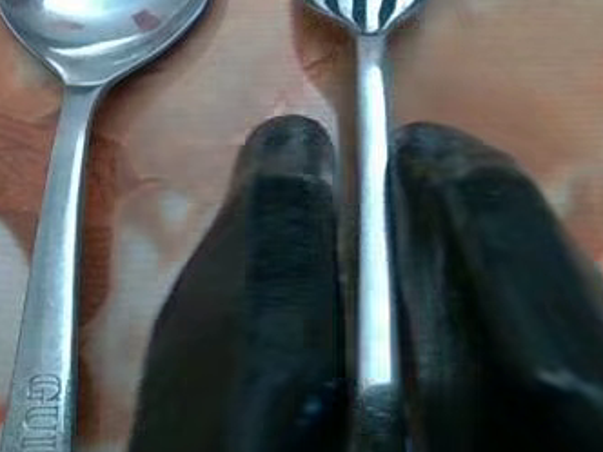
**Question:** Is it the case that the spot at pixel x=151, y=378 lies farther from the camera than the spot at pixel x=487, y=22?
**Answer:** No

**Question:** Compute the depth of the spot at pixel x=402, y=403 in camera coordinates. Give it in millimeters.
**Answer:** 85 millimetres

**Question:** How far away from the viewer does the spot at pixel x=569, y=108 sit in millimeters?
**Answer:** 110 millimetres

